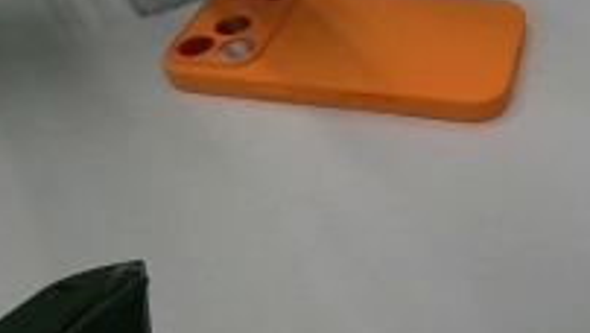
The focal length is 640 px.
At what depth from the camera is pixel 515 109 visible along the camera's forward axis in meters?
0.246

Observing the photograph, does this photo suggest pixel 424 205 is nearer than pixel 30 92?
Yes

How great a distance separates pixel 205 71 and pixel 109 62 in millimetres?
66

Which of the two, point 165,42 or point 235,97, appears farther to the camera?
point 165,42

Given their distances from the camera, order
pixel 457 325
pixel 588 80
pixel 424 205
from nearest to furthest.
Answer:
pixel 457 325 < pixel 424 205 < pixel 588 80

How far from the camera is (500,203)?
8.41 inches

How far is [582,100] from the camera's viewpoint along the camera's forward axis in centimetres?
24.2

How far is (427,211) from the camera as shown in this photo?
218mm

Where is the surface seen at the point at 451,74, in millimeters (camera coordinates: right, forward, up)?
(62, 250, 36)

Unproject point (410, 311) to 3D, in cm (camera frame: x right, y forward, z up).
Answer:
(3.6, 19.1, -4.5)

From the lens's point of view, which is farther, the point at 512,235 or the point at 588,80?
the point at 588,80

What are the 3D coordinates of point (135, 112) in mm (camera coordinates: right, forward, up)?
(-67, 292, 22)

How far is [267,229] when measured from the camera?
0.746ft

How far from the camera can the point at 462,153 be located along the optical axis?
23.5 centimetres

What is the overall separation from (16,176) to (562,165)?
0.215 m

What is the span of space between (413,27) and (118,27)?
15.6 centimetres

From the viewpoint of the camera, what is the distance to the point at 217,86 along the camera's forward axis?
0.283 metres

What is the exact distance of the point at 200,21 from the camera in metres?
0.308

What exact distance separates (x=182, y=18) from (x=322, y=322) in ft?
0.658

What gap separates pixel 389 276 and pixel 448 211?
0.109 ft

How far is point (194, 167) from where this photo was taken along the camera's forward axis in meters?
0.259

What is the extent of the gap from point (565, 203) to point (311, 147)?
9.9 cm

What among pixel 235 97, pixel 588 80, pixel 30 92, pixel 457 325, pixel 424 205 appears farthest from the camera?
pixel 30 92
